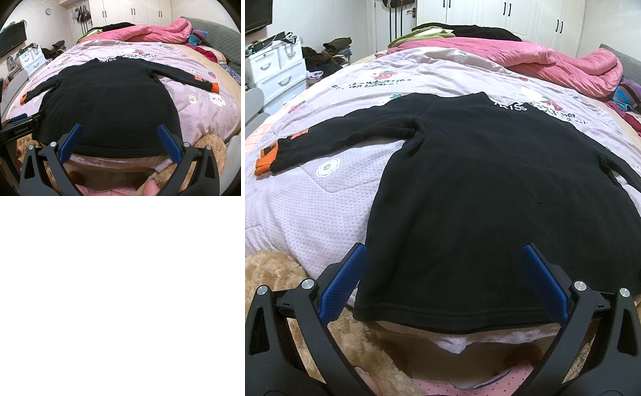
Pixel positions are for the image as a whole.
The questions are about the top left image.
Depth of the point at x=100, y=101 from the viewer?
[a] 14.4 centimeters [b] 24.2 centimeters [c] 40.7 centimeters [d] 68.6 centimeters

b

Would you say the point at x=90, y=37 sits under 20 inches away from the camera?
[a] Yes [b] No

b

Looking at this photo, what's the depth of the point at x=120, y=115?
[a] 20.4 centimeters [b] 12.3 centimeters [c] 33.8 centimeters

a

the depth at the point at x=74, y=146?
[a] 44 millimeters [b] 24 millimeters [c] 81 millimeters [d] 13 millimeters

c

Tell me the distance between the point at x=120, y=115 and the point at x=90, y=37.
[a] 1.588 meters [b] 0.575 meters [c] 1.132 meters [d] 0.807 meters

c

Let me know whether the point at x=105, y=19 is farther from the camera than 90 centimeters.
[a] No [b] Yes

b

